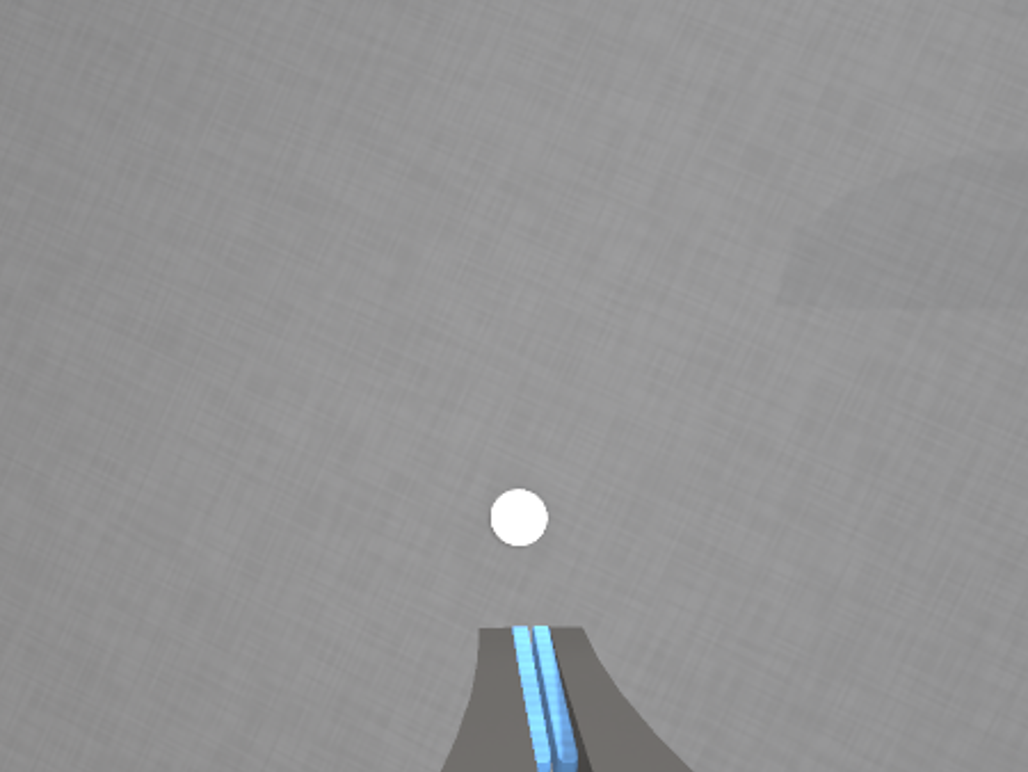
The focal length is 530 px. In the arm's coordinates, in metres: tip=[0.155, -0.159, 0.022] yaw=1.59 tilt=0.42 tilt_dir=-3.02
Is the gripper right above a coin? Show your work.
Coin: pixel (519, 517)
Where the gripper would land: (502, 528)
Offset right in the picture ≈ 0.007 m
Offset up in the picture ≈ 0.004 m
Picture right, in the arm's axes = (cos(yaw), sin(yaw)) = (cos(1.59), sin(1.59)) = (-0.019, 1.000)
Picture up, in the arm's axes = (-sin(yaw), cos(yaw)) = (-1.000, -0.019)
Move = offset right × picture right + offset up × picture up = 0.007 × (-0.019, 1.000) + 0.004 × (-1.000, -0.019) = (-0.004, 0.007) m
Target = tip + move = (0.155, -0.159) + (-0.004, 0.007) = (0.151, -0.152) m
Distance to move = √((-0.004)² + 0.007²) = 0.008 m
Lined up (within 0.02 m)? 0.008 < 0.02, so yes
